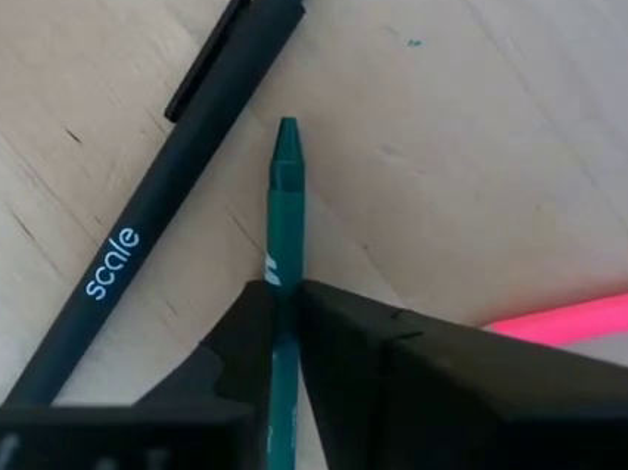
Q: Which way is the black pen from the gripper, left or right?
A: Left.
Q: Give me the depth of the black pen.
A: 10.1 cm.
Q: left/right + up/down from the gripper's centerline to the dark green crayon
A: Left: 0.3 cm, up: 3.0 cm.
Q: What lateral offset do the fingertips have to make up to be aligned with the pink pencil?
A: Right: 6.8 cm.
